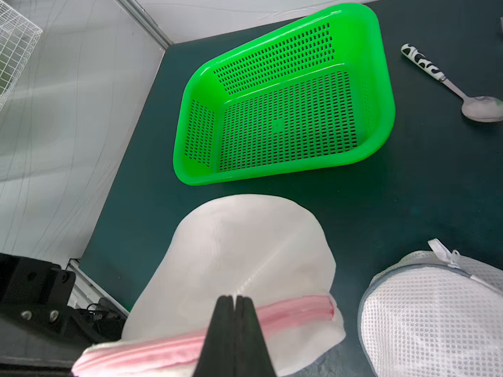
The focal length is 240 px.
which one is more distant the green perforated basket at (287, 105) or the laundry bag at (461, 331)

green perforated basket

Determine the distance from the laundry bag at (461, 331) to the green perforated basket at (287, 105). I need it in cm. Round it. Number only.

40

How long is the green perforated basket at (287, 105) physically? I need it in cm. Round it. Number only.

37

